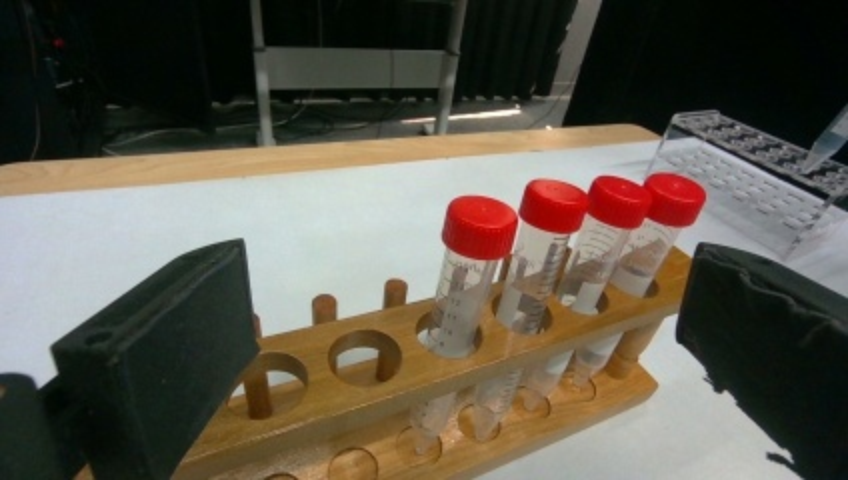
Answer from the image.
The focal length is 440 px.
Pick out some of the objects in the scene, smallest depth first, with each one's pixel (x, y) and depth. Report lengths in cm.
1. wooden tube rack: [343, 413], 12.0 cm
2. clear plastic tube rack: [759, 183], 42.3 cm

